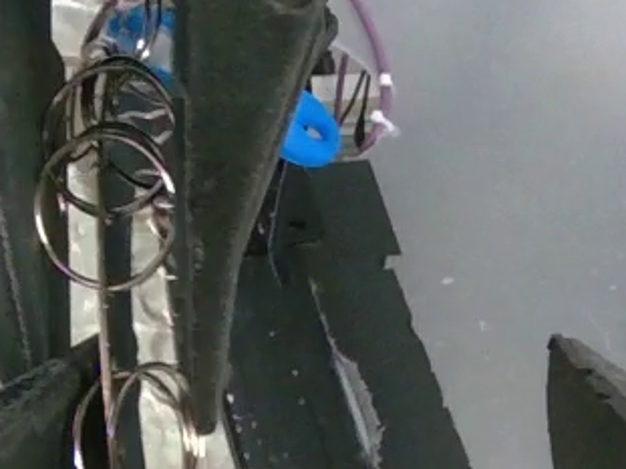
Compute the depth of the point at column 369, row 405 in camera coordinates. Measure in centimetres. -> 45.6cm
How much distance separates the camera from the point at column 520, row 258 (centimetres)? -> 53.0cm
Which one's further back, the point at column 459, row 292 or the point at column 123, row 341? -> the point at column 459, row 292
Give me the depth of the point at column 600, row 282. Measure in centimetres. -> 53.9cm
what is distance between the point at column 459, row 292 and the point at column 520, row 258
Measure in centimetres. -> 5.2cm
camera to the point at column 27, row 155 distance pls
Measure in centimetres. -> 11.7cm
